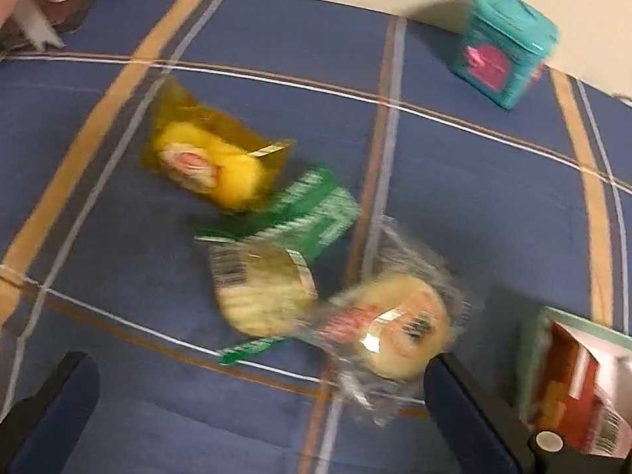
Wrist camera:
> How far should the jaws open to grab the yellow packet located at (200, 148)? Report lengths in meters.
0.056 m
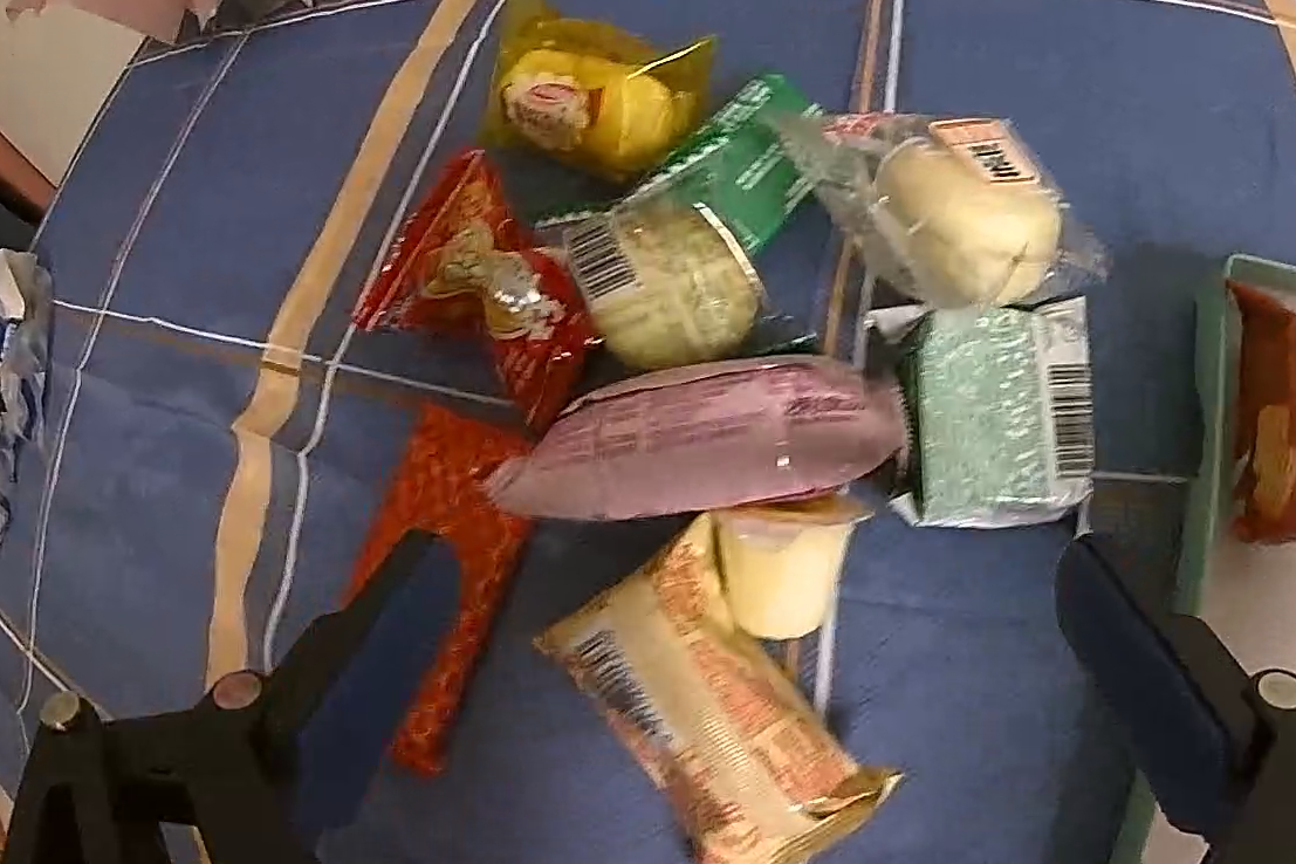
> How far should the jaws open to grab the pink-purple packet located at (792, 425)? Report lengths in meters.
0.037 m
